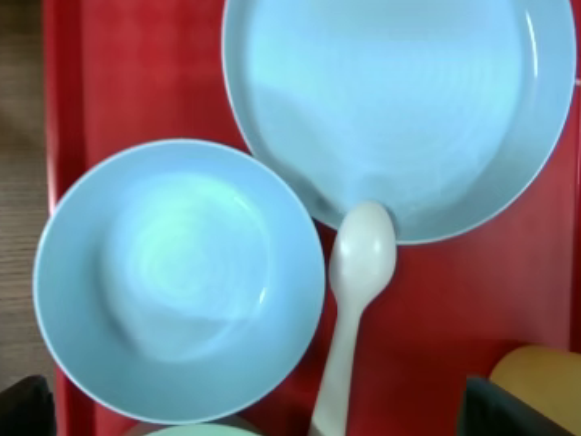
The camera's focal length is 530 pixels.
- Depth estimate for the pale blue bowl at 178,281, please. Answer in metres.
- Approximately 0.258m
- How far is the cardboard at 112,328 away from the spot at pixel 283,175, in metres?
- I can't find the cardboard in this picture.
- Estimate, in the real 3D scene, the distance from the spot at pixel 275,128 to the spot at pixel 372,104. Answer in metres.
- Approximately 0.053m
